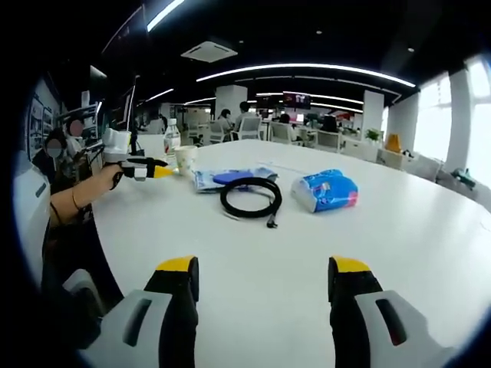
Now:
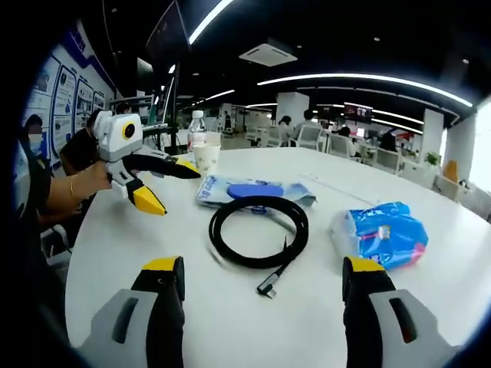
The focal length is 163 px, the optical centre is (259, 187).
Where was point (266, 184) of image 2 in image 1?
[238, 171]
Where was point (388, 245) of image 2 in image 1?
[330, 193]
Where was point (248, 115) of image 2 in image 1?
[186, 112]
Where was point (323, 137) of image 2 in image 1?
[263, 126]
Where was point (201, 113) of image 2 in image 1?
[174, 120]
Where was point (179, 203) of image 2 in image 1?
[180, 195]
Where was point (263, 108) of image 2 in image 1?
[201, 103]
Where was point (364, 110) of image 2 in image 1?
[302, 96]
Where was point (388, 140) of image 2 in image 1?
[330, 123]
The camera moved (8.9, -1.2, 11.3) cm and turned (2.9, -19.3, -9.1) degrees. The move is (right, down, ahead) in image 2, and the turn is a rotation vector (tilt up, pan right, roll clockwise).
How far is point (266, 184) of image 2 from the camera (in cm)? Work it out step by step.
Match in image 1: (238, 171)
Lens distortion: small
Corrected for the turn = (238, 171) rotated by (-2.9, 19.3, 9.1) degrees = (295, 180)
Parallax in x = 295 − 266 = 29 px
Pixels from centre = 295 − 259 = 36 px
Depth = (focal length × move right − pixels from centre × move ahead) / parallax = (163 × 8.9 − 36 × 11.3) / 29 = (1450.7 − 406.8) / 29 = 1043.9 / 29 = 36.0 cm
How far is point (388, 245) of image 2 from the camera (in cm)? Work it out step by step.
Match in image 1: (330, 193)
Lens distortion: too large to triangulate
Estimated depth ≈ 14.1 cm
